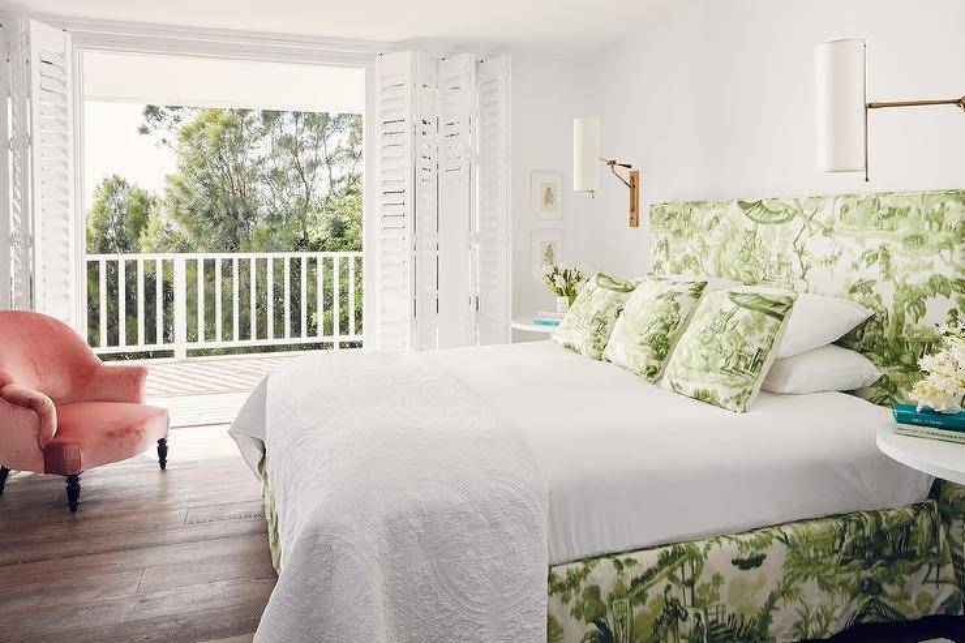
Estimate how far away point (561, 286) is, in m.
4.965
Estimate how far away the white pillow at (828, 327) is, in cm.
289.6
